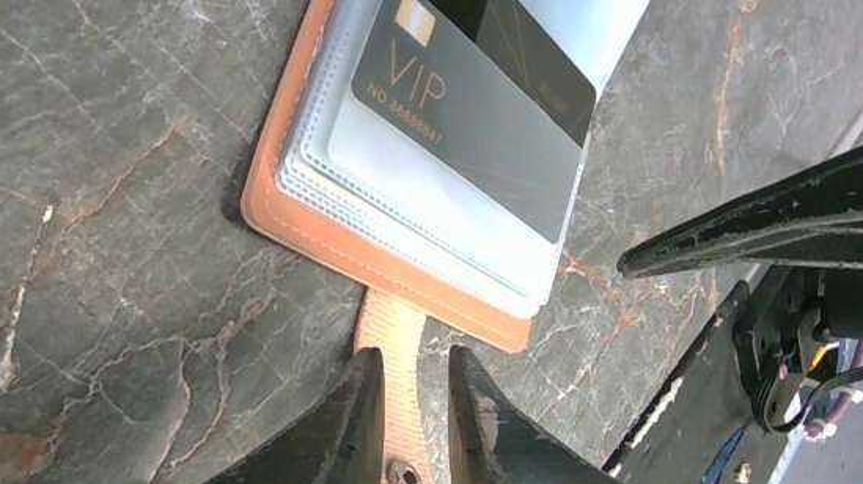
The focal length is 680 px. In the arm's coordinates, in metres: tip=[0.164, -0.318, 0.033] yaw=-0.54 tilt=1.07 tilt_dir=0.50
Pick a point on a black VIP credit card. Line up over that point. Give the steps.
Black VIP credit card: pixel (464, 79)
Going straight down, the gripper lands at: (344, 353)
Error right in the picture ≈ 0.027 m
Error up in the picture ≈ 0.069 m
Picture right, in the arm's axes = (cos(yaw), sin(yaw)) = (cos(-0.54), sin(-0.54)) = (0.858, -0.514)
Picture up, in the arm's axes = (-sin(yaw), cos(yaw)) = (0.514, 0.858)
Move = error right × picture right + error up × picture up = 0.027 × (0.858, -0.514) + 0.069 × (0.514, 0.858) = (0.059, 0.045) m
Goal = tip + move = (0.164, -0.318) + (0.059, 0.045) = (0.223, -0.273) m
Distance to move = √(0.059² + 0.045²) = 0.074 m
Lined up already (within 0.02 m)? 0.074 ≥ 0.02, so no
